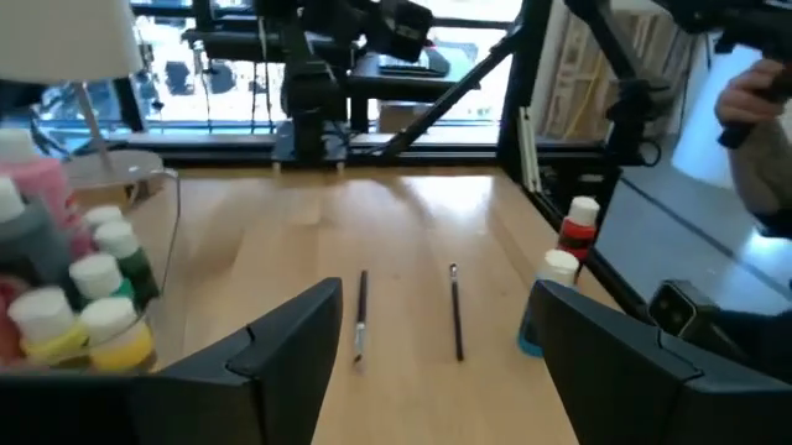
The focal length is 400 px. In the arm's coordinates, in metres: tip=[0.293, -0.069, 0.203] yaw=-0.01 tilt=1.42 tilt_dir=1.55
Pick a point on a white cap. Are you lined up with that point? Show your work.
White cap: pixel (94, 272)
Where the gripper would land, going straight down: below the image
Offset right in the image ≈ -0.218 m
Offset up in the image ≈ 0.142 m
Image right, in the arm's axes = (cos(yaw), sin(yaw)) = (cos(-0.01), sin(-0.01)) = (1.000, -0.010)
Image up, in the arm's axes = (-sin(yaw), cos(yaw)) = (0.010, 1.000)
Move = offset right × image right + offset up × image up = -0.218 × (1.000, -0.010) + 0.142 × (0.010, 1.000) = (-0.217, 0.144) m
Goal = tip + move = (0.293, -0.069) + (-0.217, 0.144) = (0.076, 0.075) m
Distance to move = √((-0.217)² + 0.144²) = 0.260 m
Lined up (within 0.02 m)? 0.260 ≥ 0.02, so no
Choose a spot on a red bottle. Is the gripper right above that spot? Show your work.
Red bottle: pixel (578, 226)
Where the gripper would land, going straight down: below the image
Offset right in the image ≈ 0.186 m
Offset up in the image ≈ 0.285 m
Image right, in the arm's axes = (cos(yaw), sin(yaw)) = (cos(-0.01), sin(-0.01)) = (1.000, -0.010)
Image up, in the arm's axes = (-sin(yaw), cos(yaw)) = (0.010, 1.000)
Move = offset right × image right + offset up × image up = 0.186 × (1.000, -0.010) + 0.285 × (0.010, 1.000) = (0.189, 0.283) m
Goal = tip + move = (0.293, -0.069) + (0.189, 0.283) = (0.482, 0.214) m
Distance to move = √(0.189² + 0.283²) = 0.340 m
Lined up (within 0.02 m)? 0.340 ≥ 0.02, so no
